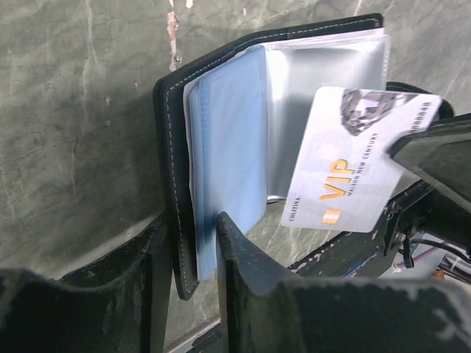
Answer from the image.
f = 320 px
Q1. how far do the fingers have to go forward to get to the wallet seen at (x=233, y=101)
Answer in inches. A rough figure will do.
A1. 1 in

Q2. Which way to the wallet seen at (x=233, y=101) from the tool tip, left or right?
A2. right

